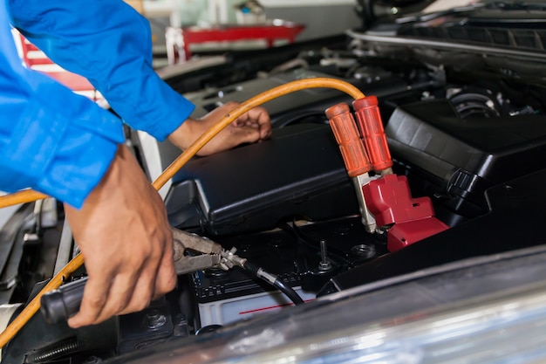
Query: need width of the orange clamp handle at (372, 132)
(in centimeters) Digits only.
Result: 2.5
